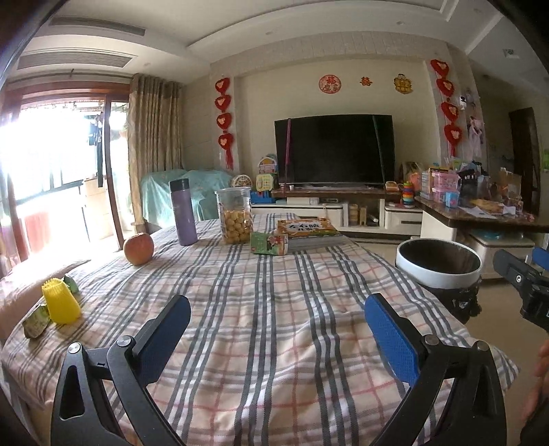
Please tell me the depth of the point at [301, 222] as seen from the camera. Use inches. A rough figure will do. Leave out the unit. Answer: 24
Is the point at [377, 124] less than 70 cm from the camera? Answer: nope
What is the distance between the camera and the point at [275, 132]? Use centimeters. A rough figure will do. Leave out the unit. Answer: 201
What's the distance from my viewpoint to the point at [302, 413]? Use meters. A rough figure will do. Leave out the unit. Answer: 0.13
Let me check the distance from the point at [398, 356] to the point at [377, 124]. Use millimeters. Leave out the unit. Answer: 2105
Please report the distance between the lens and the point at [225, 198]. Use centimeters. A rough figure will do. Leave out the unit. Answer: 55
